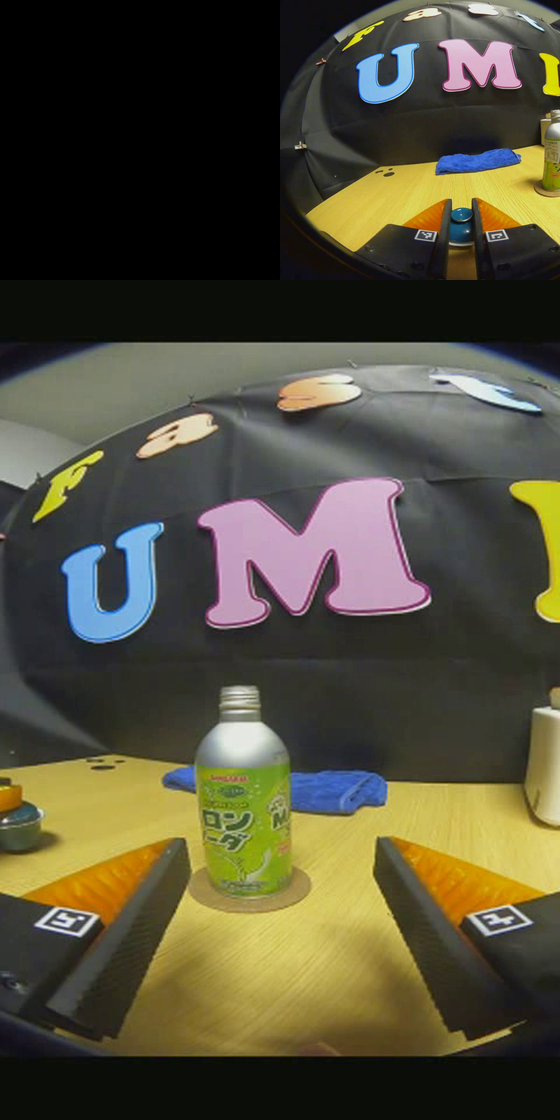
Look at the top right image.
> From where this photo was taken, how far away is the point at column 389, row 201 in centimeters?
29.7 cm
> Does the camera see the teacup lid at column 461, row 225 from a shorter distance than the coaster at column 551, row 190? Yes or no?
Yes
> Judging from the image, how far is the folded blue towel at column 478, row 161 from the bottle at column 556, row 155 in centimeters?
35.3 cm
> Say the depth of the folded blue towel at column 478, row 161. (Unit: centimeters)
45.4 cm
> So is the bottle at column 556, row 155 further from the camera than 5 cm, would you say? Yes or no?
Yes
